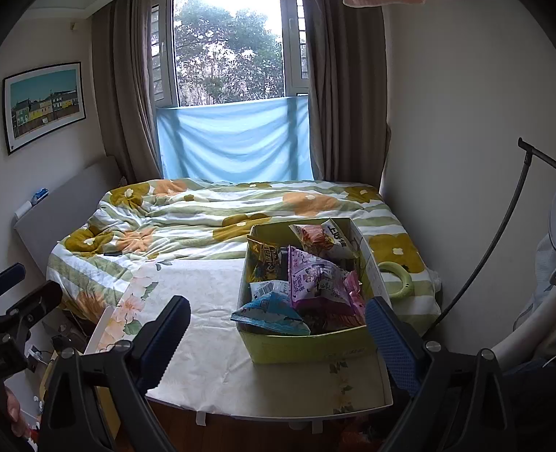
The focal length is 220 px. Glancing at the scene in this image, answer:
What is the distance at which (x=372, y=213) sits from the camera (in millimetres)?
1124

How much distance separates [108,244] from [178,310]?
1.231 metres

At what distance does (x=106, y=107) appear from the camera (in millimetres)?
1190

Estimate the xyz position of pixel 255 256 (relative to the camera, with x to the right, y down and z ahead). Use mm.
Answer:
(-46, 62, 458)

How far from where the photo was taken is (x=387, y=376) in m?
0.303

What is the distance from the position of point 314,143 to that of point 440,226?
0.992 meters

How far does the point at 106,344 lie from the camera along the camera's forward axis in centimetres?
36.8

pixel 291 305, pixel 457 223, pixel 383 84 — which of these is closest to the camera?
pixel 291 305

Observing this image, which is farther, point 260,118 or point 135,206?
point 260,118

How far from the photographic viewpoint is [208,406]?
0.927 feet

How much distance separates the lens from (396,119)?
46.83 inches

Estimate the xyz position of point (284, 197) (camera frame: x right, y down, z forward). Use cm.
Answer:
(3.7, -15.8, 124.5)

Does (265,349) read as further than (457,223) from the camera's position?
No

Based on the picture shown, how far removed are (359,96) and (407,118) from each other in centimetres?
40.7

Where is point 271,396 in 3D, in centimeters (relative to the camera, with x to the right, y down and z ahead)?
(-1.0, 29.7, 30.5)

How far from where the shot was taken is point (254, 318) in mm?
308

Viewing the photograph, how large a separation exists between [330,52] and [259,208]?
1.119 m

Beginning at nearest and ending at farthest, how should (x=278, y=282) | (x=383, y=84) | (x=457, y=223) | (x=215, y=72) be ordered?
(x=278, y=282) < (x=457, y=223) < (x=383, y=84) < (x=215, y=72)

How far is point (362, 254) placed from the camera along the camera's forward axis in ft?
1.526

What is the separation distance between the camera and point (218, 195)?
1358mm

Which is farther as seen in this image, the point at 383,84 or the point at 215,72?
the point at 215,72

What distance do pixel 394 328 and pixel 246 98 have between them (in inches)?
69.78

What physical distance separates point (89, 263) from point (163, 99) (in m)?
1.361
